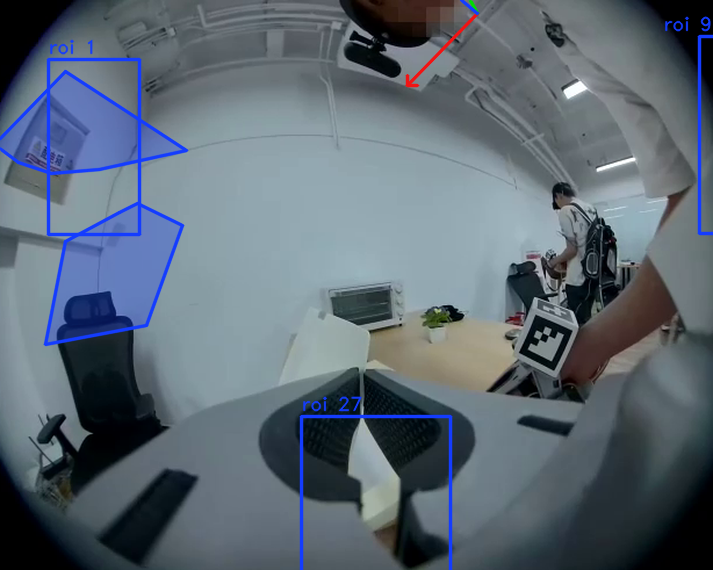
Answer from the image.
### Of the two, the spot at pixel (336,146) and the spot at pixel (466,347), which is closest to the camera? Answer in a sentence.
In the depth comparison of the spot at pixel (336,146) and the spot at pixel (466,347), the closer one is the spot at pixel (466,347).

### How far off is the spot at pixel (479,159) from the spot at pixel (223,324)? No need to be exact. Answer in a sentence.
As the crow flies, the spot at pixel (223,324) to the spot at pixel (479,159) is 297 centimetres.

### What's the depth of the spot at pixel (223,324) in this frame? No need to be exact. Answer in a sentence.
The spot at pixel (223,324) appears at a camera distance of 89 centimetres.

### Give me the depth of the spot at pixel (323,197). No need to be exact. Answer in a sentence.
The z-distance from the camera to the spot at pixel (323,197) is 106 centimetres.

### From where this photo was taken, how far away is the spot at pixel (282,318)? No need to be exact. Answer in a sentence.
The picture puts the spot at pixel (282,318) at a depth of 100 centimetres.

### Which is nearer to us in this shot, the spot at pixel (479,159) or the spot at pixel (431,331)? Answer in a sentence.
Out of the spot at pixel (479,159) and the spot at pixel (431,331), closest to the camera is the spot at pixel (431,331).

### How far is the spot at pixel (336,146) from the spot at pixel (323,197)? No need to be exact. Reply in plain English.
Straight-line distance, the spot at pixel (336,146) to the spot at pixel (323,197): 44 centimetres.

